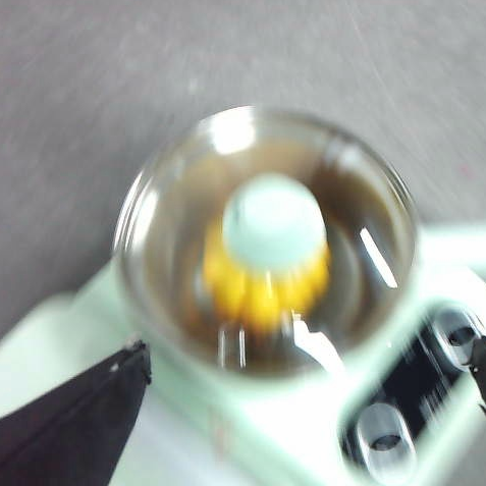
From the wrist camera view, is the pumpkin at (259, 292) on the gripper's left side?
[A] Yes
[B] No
A

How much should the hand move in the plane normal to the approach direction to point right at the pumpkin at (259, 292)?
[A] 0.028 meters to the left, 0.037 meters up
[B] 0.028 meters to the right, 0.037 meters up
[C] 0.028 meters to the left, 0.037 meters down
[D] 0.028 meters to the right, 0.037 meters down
C

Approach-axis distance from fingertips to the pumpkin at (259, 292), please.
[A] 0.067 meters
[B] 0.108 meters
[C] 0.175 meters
B

